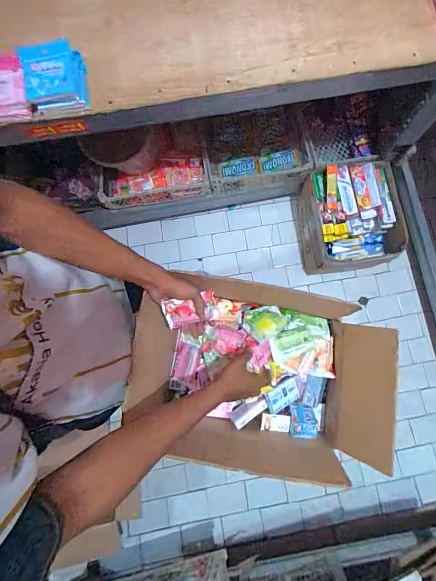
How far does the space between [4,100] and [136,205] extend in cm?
64.5

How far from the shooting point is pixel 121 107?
0.640 m

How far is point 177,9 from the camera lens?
0.633 meters

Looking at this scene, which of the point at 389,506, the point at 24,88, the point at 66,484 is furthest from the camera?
the point at 389,506

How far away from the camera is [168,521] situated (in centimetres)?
132.8

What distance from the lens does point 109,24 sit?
0.666 m

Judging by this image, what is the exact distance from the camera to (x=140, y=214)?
1316 millimetres

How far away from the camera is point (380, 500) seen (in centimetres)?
127.0

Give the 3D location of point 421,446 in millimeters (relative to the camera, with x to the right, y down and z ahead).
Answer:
(801, 583, 1262)

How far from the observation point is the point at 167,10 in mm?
641

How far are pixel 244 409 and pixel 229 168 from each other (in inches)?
36.18

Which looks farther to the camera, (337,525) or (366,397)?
(337,525)

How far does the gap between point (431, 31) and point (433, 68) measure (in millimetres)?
82

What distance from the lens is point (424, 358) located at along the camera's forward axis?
1.292m

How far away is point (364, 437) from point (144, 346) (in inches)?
21.35

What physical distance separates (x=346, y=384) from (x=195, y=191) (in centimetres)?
86.0

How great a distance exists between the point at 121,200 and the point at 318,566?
1.344 metres

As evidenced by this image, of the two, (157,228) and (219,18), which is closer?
(219,18)

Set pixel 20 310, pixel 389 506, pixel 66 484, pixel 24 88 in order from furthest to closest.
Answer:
pixel 389 506 → pixel 24 88 → pixel 66 484 → pixel 20 310

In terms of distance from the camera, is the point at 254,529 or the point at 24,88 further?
the point at 254,529

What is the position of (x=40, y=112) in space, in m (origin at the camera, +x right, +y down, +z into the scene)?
(-0.342, -0.358, 0.629)

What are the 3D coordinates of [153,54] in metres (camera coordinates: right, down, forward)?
(-0.133, -0.507, 0.638)

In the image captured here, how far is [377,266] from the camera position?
4.309 feet
